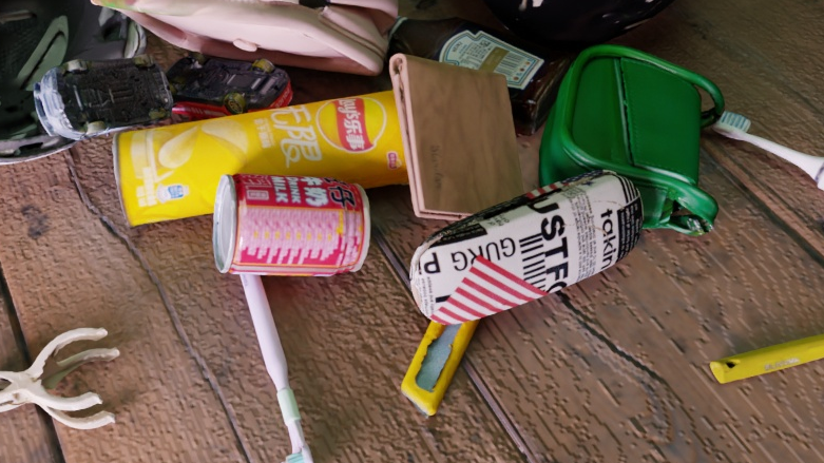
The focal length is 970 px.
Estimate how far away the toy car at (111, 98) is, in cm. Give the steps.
Opposite edges: (35, 108), (167, 81)
Real size ~ 9.9 cm
Size in pixels = sqrt((167 - 35)**2 + (108 - 81)**2) = 135 px
Distance = focal length * real size / size in pixels = 970 * 9.9 / 135 = 71.1 cm
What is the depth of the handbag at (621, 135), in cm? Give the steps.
Opposite edges: (644, 53), (644, 228)
Real size ~ 12.4 cm
Size in pixels = 228 - 53 = 175 px
Distance = focal length * real size / size in pixels = 970 * 12.4 / 175 = 68.7 cm
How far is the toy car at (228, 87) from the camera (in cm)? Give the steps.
Opposite edges: (170, 91), (288, 74)
Real size ~ 9.3 cm
Size in pixels = sqrt((288 - 170)**2 + (91 - 74)**2) = 119 px
Distance = focal length * real size / size in pixels = 970 * 9.3 / 119 = 75.8 cm
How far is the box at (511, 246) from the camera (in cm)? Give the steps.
Opposite edges: (412, 293), (642, 203)
Real size ~ 15.5 cm
Size in pixels = sqrt((642 - 412)**2 + (293 - 203)**2) = 247 px
Distance = focal length * real size / size in pixels = 970 * 15.5 / 247 = 60.9 cm
